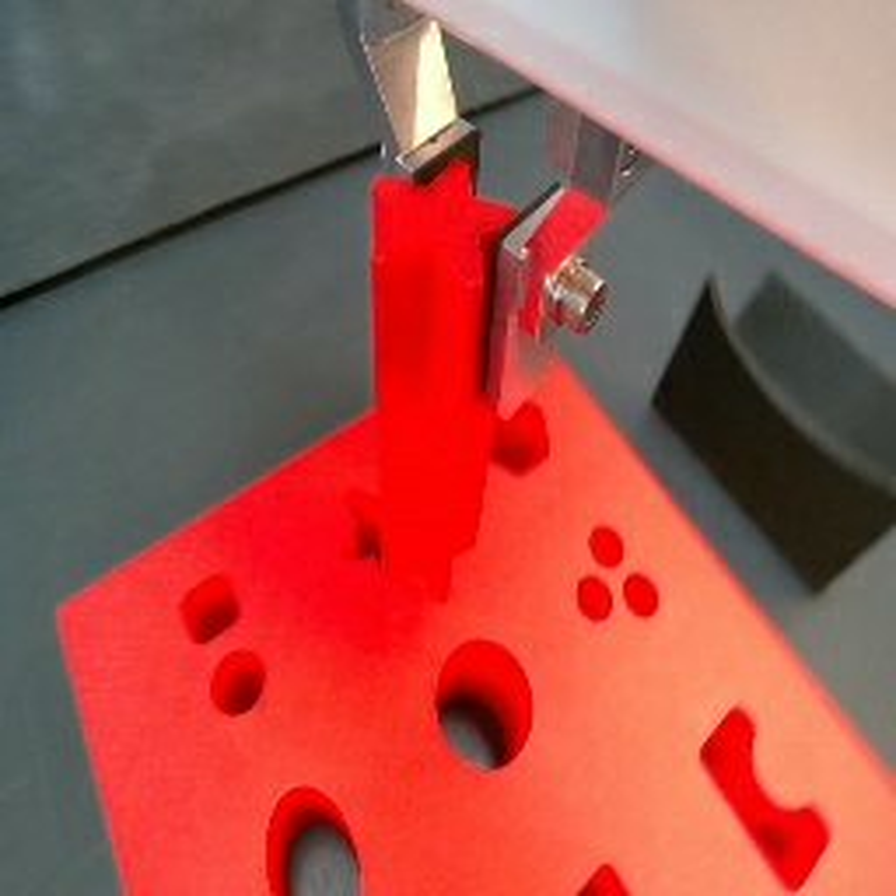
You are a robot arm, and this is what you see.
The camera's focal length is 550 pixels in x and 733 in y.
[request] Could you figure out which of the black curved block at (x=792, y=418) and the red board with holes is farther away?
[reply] The black curved block
